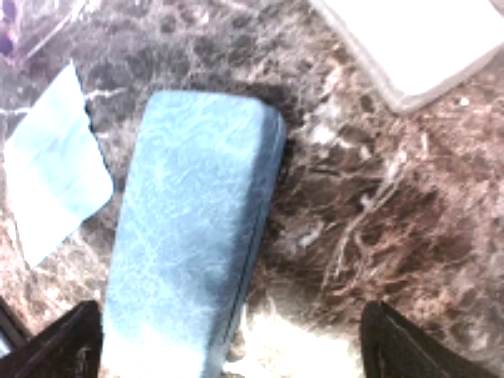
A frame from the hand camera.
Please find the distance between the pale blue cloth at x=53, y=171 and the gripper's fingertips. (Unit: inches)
Around 8.1 inches.

